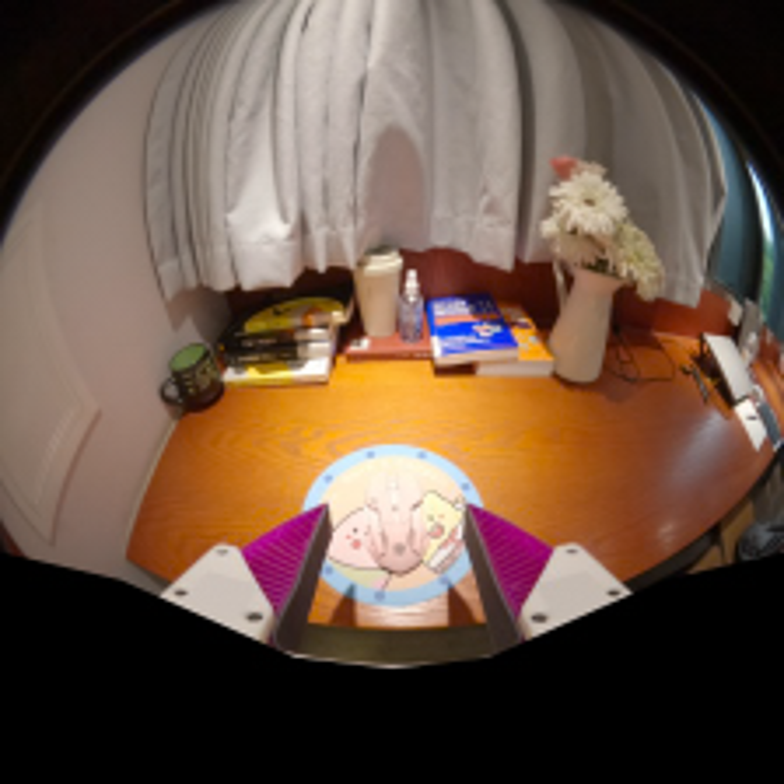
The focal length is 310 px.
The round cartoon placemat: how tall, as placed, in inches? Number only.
1.8
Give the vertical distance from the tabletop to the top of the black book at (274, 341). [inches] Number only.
2.9
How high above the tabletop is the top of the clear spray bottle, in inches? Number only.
6.0
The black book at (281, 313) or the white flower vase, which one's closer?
white flower vase
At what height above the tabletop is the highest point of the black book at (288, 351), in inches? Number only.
2.1
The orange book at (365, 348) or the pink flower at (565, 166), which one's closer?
pink flower
